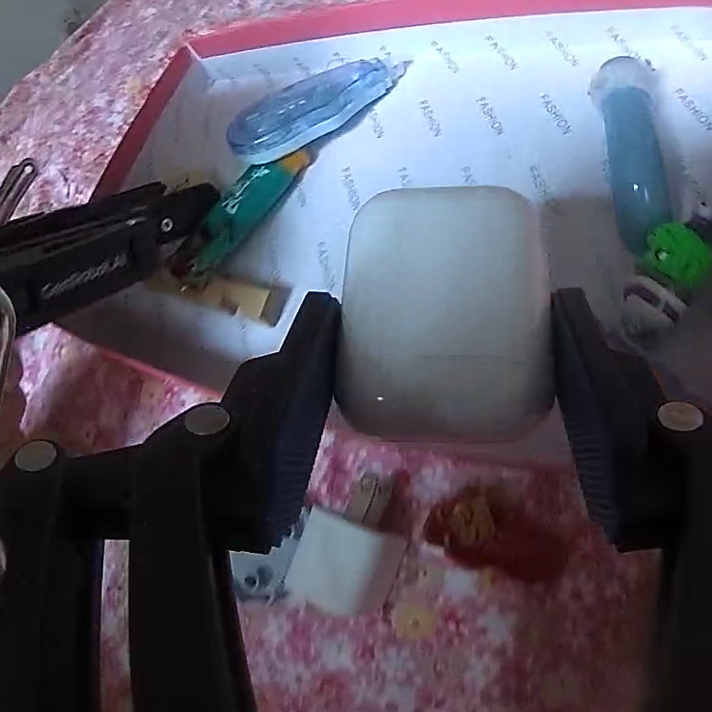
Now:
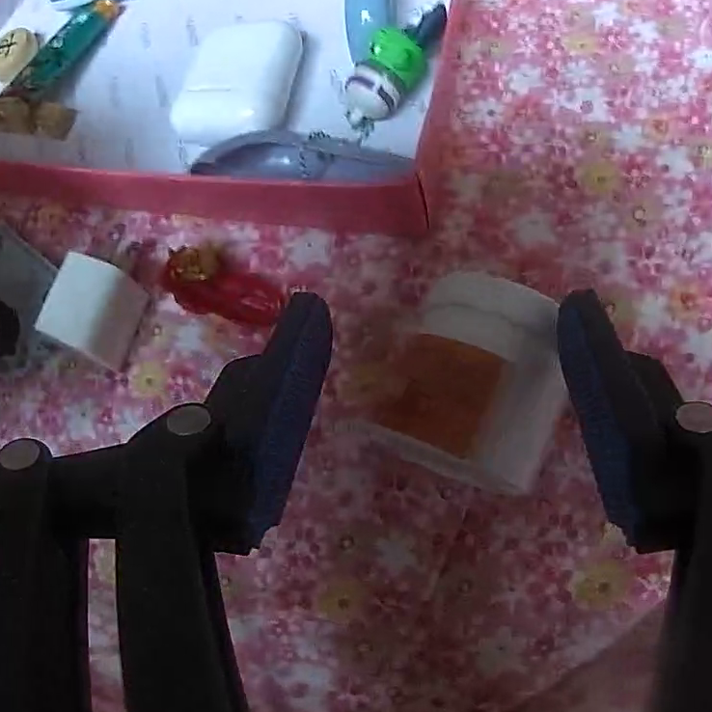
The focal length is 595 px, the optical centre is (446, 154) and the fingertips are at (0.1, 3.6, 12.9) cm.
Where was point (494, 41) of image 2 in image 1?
out of view
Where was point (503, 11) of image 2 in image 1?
out of view
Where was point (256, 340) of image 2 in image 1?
[536, 591]
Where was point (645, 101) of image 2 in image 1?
out of view
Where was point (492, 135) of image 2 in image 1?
out of view
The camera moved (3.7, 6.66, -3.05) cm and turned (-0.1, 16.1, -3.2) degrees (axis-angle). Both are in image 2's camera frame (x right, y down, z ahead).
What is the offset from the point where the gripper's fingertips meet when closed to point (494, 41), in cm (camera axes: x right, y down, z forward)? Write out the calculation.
In image 1: out of view, so can't triangulate
Estimated depth ~ 22.7 cm
Right of the camera = (x - centre x) * depth / focal length = (494 - 446) * 22.7 / 595 = 1.8 cm
Down from the camera = (y - centre y) * depth / focal length = (41 - 154) * 22.7 / 595 = -4.3 cm
From the fingertips = (right, down, depth) - fingertips = (1.8, -4.3, 22.7) - (0.1, 3.6, 12.9) = (1.7, -7.9, 9.8) cm
Between the fingers? no
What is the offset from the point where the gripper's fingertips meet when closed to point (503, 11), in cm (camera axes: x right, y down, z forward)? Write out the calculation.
In image 1: out of view, so can't triangulate
Estimated depth ~ 23.7 cm
Right of the camera = (x - centre x) * depth / focal length = (503 - 446) * 23.7 / 595 = 2.3 cm
Down from the camera = (y - centre y) * depth / focal length = (11 - 154) * 23.7 / 595 = -5.7 cm
From the fingertips = (right, down, depth) - fingertips = (2.3, -5.7, 23.7) - (0.1, 3.6, 12.9) = (2.2, -9.3, 10.8) cm
Between the fingers? no
